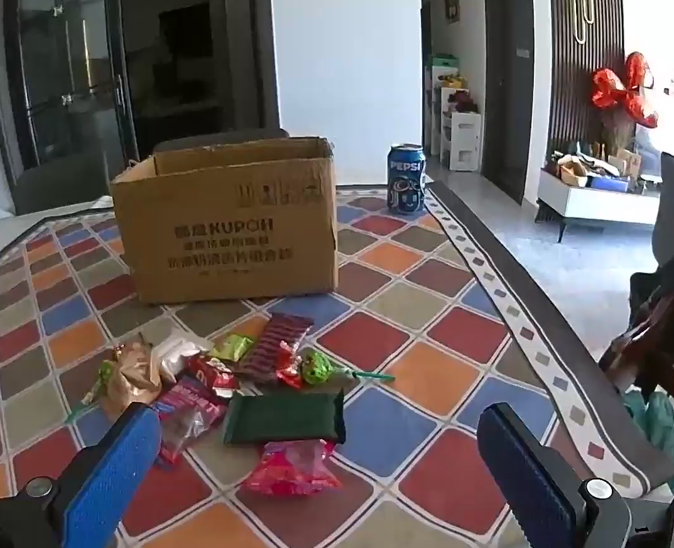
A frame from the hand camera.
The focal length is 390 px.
Seen from the camera, the spot at pixel [570, 125] lies at a depth of 218 cm.
The nearer to the camera, of the spot at pixel [149, 322] and the spot at pixel [392, 93], is the spot at pixel [149, 322].
In the real scene, the spot at pixel [502, 100] and the spot at pixel [149, 322] are separated by 364 cm, point to point.
Of the spot at pixel [502, 100] and the spot at pixel [368, 200], the one nearer the lens is the spot at pixel [368, 200].
The distance from the spot at pixel [570, 125] to the spot at pixel [289, 311] is 266 cm.
The camera sees the spot at pixel [624, 233] at a depth of 235 cm.
From where the picture was taken, the spot at pixel [289, 311] is about 40 cm away.
From the spot at pixel [392, 93] to the spot at pixel [368, 200] it is 101 cm.
